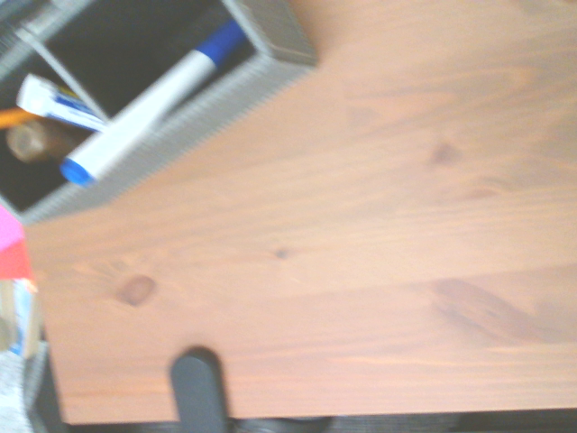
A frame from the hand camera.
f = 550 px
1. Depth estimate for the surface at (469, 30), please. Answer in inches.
Around 11.9 in.
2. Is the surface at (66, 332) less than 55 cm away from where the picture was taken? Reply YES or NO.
YES.
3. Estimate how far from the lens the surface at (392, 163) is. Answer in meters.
Around 0.328 m.
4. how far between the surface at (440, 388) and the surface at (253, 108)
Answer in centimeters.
Around 21.0 cm.
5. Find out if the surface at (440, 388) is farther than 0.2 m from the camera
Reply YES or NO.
YES.
